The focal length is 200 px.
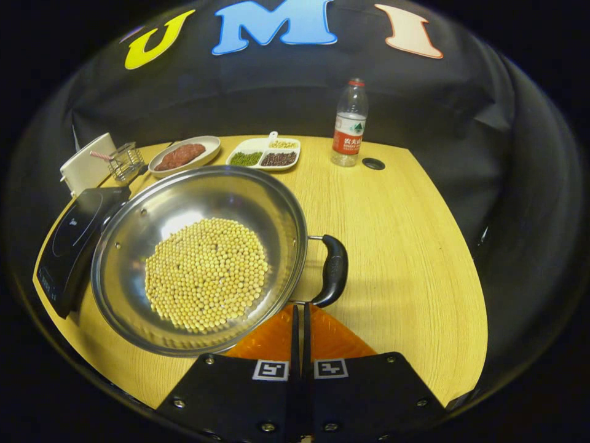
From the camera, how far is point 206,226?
0.256 metres

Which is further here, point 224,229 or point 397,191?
point 397,191

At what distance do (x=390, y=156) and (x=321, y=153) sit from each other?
18.4cm

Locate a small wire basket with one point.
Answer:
(125,163)

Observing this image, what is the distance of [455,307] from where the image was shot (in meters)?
0.167

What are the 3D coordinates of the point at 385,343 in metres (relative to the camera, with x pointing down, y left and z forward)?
(0.143, -0.094, 0.152)

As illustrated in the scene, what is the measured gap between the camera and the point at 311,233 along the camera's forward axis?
0.887ft

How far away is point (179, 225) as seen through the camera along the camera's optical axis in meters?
0.254

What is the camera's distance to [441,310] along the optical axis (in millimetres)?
169

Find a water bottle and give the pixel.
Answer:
(349, 123)

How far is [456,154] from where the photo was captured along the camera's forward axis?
1.364 feet

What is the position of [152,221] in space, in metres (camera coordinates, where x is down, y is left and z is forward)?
(-0.002, 0.211, 0.237)

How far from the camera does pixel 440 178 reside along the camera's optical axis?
0.492 m

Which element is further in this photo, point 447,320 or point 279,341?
point 447,320

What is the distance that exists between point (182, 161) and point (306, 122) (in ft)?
1.158

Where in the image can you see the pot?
(118,271)

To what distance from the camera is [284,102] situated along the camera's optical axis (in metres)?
0.448

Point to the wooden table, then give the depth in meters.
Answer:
(413,246), 0.244 meters

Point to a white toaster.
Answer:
(84, 169)

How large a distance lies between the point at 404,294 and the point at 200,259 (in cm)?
25.0

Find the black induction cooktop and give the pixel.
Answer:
(69, 240)

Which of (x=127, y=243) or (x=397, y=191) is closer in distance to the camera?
(x=127, y=243)

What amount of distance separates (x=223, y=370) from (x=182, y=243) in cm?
22.3
